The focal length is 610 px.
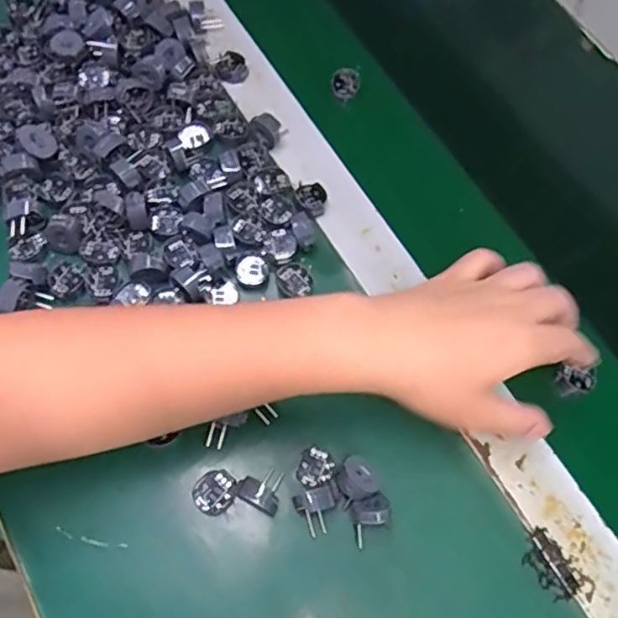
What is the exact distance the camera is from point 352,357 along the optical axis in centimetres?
32.7

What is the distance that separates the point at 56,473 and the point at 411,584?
0.243 m

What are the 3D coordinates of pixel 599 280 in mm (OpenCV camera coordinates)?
(498, -50, 1049)

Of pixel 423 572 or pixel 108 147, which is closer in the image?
pixel 423 572

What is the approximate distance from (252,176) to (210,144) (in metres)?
0.047

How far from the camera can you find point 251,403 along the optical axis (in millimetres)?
351

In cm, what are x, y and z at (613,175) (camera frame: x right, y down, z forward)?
(49.4, -21.7, 99.4)

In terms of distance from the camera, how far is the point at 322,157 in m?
0.518

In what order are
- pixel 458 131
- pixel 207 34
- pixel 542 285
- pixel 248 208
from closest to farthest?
pixel 542 285 → pixel 248 208 → pixel 207 34 → pixel 458 131

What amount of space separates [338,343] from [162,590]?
0.213 metres

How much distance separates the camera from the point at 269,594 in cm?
40.3

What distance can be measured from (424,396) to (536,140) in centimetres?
80.7

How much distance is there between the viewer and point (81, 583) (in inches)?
15.40

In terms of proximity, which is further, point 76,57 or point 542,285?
point 76,57

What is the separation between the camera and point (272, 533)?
41.0 centimetres

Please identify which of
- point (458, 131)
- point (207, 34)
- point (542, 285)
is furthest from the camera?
point (458, 131)

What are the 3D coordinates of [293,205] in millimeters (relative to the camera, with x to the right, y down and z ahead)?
(-12, -83, 488)

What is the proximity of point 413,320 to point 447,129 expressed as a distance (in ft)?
2.523

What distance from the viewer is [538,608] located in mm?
398

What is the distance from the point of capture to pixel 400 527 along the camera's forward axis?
41.6 centimetres

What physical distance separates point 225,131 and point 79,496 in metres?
0.305

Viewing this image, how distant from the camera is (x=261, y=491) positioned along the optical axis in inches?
15.58
